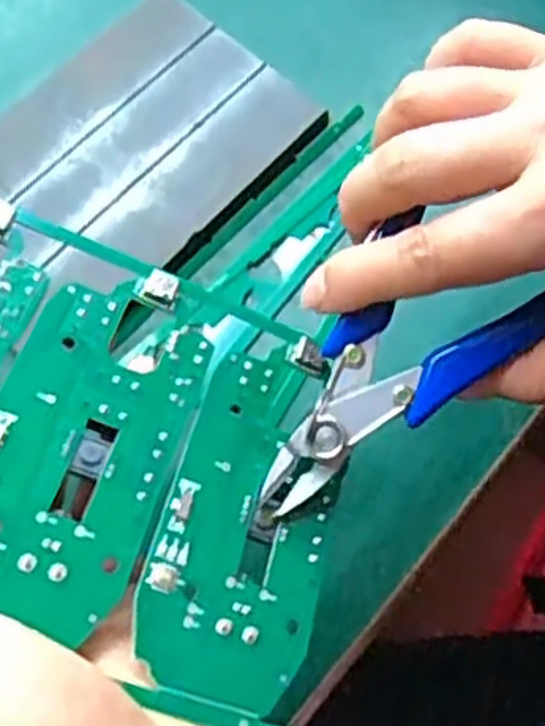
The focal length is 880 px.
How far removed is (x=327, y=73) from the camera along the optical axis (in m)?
0.367

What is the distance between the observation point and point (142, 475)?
0.239 m

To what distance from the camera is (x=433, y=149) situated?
21.7cm

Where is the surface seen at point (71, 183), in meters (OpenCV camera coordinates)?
(-0.077, -0.072, 0.356)

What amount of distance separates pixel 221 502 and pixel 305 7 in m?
0.236

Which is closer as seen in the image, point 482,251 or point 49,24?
point 482,251

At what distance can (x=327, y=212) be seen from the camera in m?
0.349

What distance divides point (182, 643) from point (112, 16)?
26.9 cm

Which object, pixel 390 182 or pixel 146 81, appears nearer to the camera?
pixel 390 182

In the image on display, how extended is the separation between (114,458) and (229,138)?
16.6 cm

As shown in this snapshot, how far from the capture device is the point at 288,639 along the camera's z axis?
236 millimetres

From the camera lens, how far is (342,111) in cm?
35.9

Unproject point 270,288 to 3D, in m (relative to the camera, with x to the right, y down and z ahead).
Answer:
(0.000, -0.030, 0.342)

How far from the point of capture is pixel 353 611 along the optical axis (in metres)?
0.310

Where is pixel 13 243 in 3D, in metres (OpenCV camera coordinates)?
(-0.069, -0.034, 0.252)

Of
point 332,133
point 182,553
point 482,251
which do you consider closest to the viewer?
point 482,251

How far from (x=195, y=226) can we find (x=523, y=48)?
0.155 m

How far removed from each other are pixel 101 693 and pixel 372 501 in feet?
0.448

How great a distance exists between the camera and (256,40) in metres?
0.369

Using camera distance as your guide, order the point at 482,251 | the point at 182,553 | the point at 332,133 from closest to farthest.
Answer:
the point at 482,251
the point at 182,553
the point at 332,133

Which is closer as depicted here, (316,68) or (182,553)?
(182,553)

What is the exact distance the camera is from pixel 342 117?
14.12 inches

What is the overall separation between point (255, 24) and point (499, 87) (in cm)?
18.1
